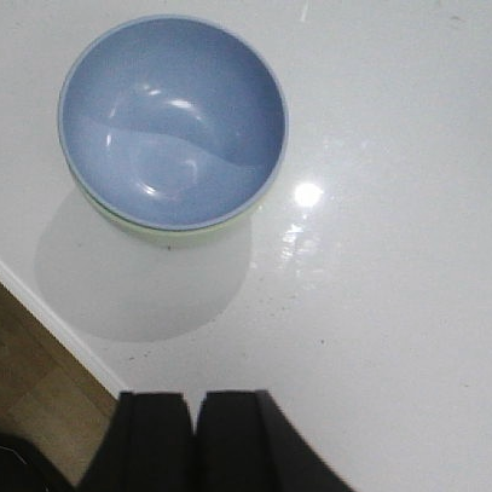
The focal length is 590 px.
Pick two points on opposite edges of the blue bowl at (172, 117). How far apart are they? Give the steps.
Actual size ≈ 13.5 cm
Edge pixels: (58, 112), (284, 134)
Size in pixels = √((284 − 58)² + (134 − 112)²) = 227 px
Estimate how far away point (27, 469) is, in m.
0.981
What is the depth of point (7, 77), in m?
0.454
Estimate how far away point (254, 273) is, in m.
0.394
